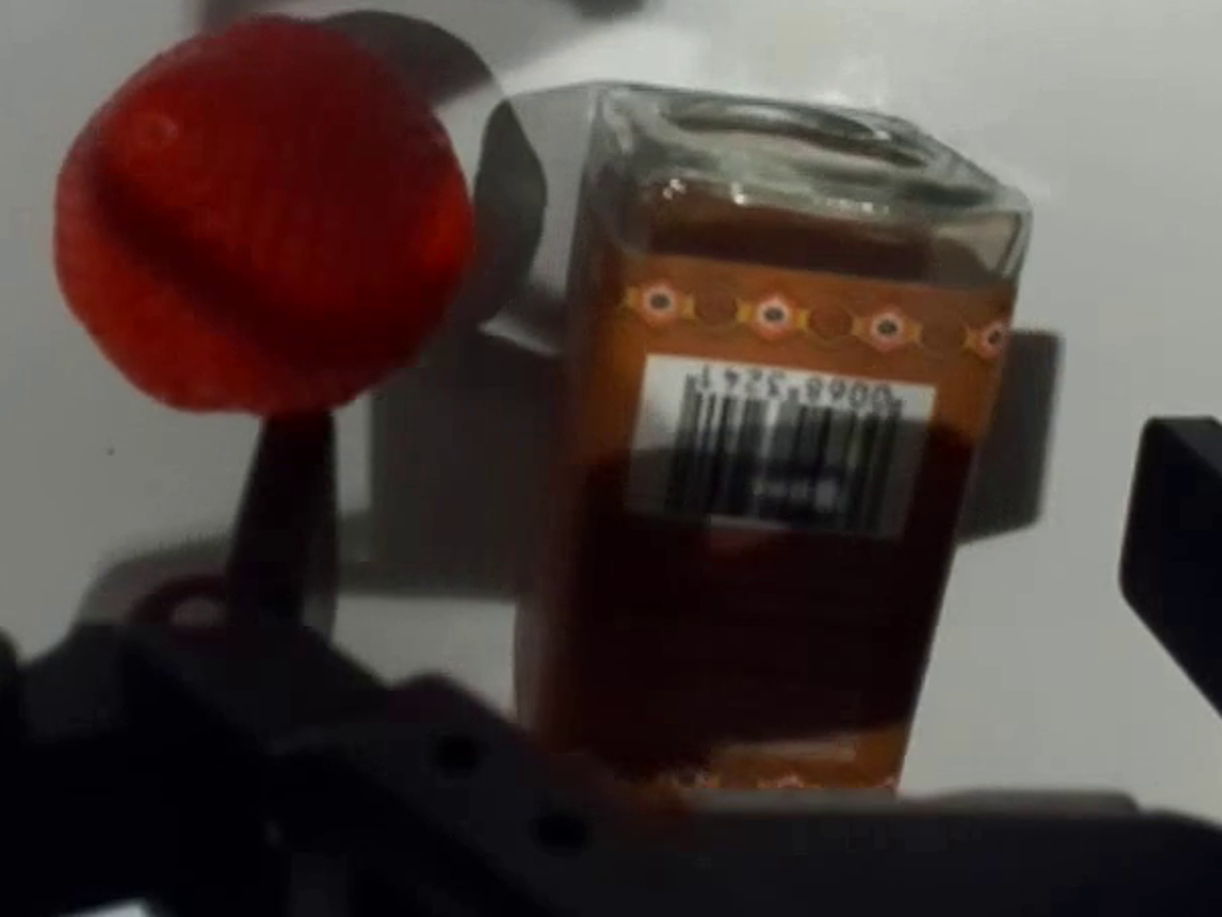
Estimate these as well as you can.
What would you say the width of the red ball is (centimeters)? Format: JSON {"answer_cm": 4.2}
